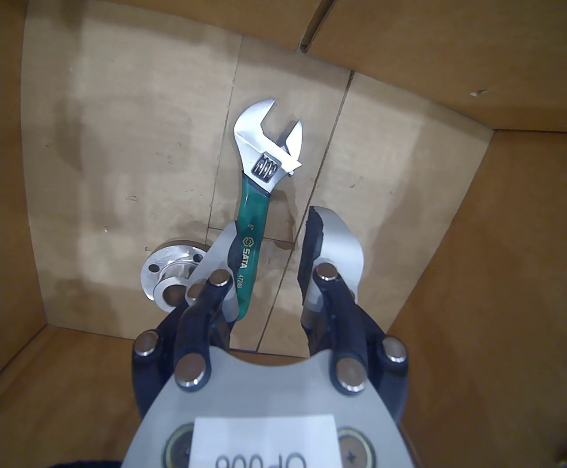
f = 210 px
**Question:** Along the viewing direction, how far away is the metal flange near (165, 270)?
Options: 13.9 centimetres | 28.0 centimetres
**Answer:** 13.9 centimetres

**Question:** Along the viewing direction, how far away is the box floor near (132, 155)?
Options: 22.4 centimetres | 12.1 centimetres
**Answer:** 12.1 centimetres

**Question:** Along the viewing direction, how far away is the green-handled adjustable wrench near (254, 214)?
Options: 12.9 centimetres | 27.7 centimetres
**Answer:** 12.9 centimetres

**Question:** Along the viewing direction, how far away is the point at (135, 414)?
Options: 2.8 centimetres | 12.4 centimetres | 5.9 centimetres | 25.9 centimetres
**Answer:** 12.4 centimetres

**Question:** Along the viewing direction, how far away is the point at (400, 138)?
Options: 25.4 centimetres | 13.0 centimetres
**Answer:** 13.0 centimetres

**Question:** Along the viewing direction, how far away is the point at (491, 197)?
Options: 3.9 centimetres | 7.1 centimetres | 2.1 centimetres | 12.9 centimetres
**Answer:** 12.9 centimetres

